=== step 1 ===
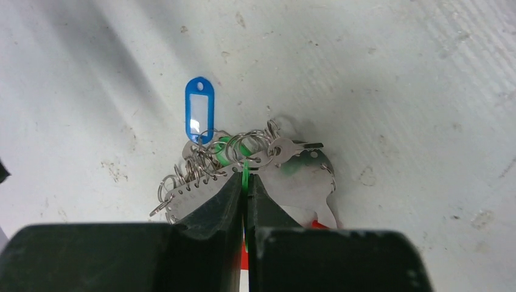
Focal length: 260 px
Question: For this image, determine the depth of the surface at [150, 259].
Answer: about 32 mm

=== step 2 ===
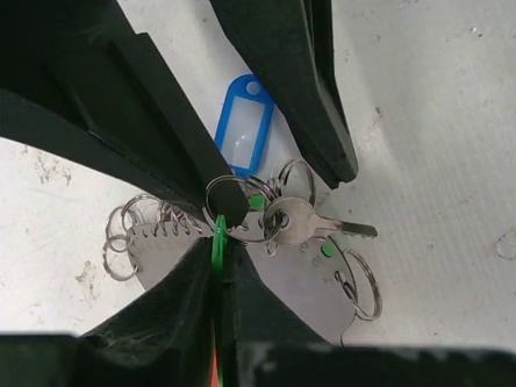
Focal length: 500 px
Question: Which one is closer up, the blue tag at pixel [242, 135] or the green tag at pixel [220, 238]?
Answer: the green tag

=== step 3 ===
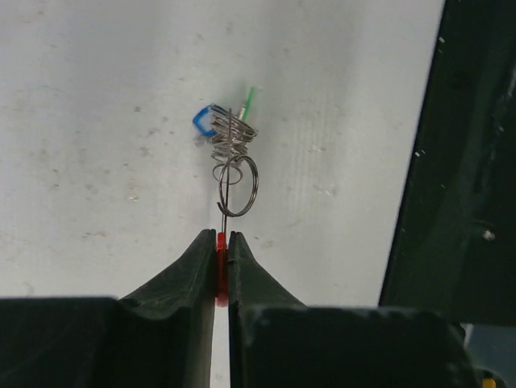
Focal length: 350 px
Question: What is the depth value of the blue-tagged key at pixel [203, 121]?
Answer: about 274 mm

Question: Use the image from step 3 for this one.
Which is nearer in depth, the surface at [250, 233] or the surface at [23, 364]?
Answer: the surface at [23, 364]

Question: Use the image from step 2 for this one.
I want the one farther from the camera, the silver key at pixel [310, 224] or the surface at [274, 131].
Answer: the surface at [274, 131]

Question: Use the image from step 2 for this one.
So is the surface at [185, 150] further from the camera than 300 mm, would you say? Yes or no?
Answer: no

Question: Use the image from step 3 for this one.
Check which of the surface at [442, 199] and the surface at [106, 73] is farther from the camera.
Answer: the surface at [442, 199]

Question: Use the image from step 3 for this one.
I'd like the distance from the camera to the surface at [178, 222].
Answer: about 292 mm

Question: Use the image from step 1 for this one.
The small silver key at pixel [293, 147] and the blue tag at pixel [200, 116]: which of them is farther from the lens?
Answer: the blue tag

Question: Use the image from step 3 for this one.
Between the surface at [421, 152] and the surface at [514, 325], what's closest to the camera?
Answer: the surface at [421, 152]

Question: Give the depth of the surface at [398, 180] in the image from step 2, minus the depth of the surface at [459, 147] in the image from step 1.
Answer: 80 mm

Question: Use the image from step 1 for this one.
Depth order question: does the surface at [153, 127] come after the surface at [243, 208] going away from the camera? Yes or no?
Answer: yes

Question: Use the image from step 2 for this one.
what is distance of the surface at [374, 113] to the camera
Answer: about 212 mm

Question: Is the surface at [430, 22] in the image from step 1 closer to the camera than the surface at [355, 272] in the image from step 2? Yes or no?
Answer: yes

